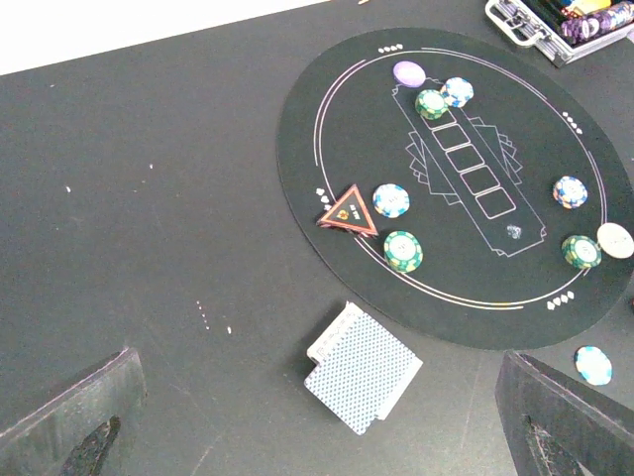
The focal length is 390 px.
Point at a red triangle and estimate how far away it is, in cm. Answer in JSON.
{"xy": [349, 215], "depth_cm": 42.9}
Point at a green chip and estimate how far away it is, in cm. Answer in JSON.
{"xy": [401, 248], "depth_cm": 41.5}
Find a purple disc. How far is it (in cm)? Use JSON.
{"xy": [410, 74], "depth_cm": 55.1}
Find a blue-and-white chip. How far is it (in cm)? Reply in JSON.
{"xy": [592, 364], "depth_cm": 41.3}
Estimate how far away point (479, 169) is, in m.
0.500
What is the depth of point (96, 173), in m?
0.416
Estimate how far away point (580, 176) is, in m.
0.523
